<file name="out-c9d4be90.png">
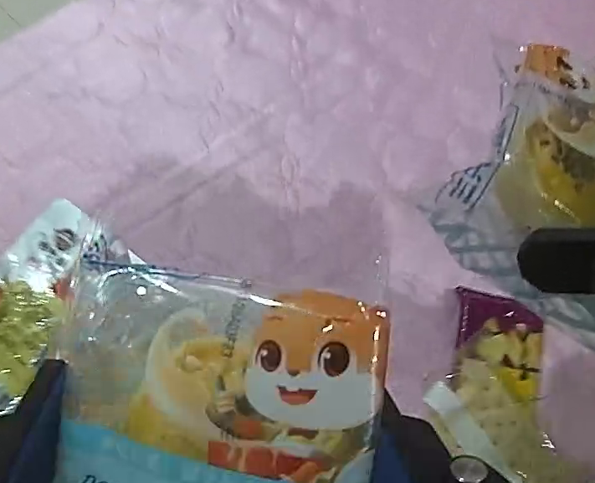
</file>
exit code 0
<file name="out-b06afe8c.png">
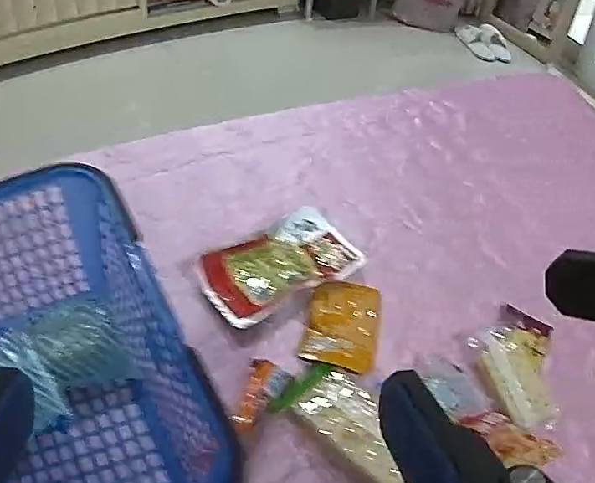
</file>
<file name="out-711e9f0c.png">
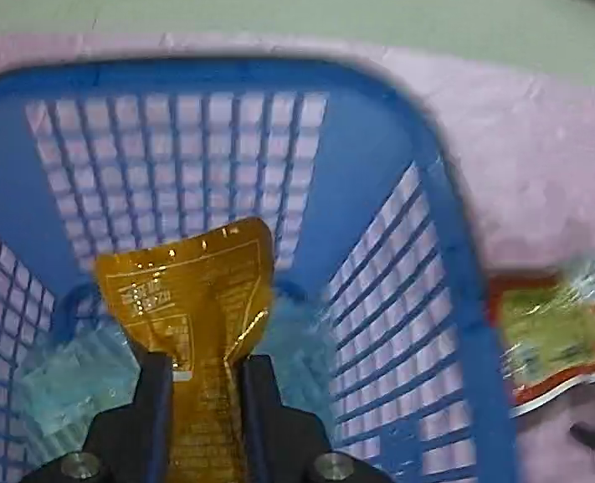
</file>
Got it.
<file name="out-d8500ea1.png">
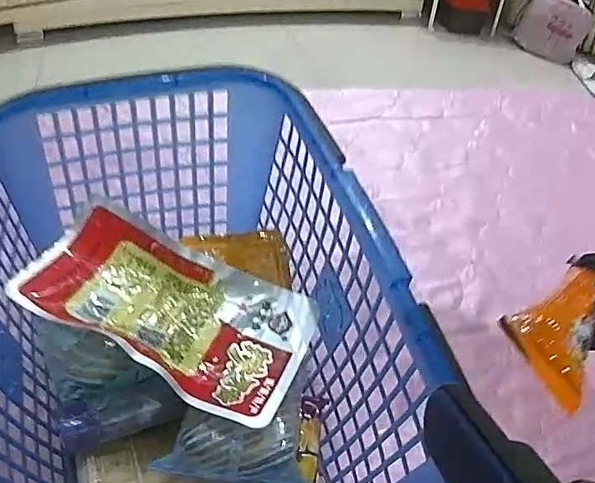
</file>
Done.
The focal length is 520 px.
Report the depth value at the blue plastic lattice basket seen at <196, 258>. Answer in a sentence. The camera is 256 mm from the blue plastic lattice basket seen at <196, 258>.
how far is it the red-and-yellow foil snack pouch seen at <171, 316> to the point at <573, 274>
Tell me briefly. Just about 181 mm.
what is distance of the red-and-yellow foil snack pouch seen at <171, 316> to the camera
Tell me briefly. Roughly 235 mm from the viewpoint.
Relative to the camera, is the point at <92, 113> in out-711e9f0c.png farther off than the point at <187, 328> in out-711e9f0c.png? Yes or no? Yes
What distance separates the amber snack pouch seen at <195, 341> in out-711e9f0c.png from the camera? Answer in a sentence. The depth is 114 mm.
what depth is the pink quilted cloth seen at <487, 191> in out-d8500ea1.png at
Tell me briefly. Close to 426 mm.
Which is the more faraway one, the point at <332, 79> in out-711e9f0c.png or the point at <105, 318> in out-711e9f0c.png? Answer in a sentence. The point at <105, 318> in out-711e9f0c.png is the farther one.
